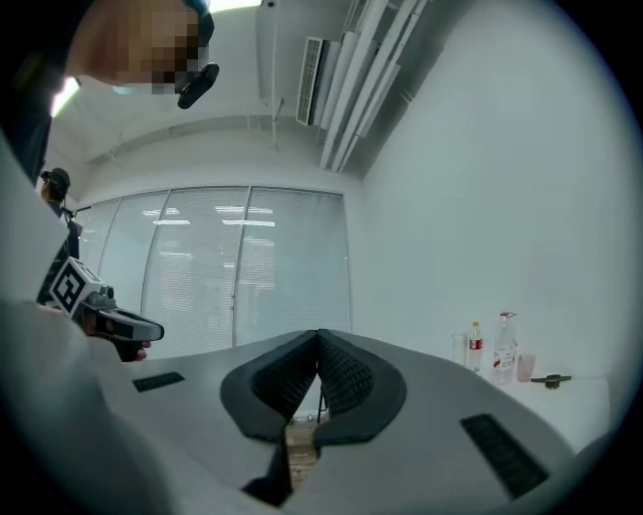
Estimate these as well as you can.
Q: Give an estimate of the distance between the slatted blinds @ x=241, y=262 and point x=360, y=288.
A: 4.0 feet
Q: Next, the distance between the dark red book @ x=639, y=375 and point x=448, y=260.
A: dark red book not visible
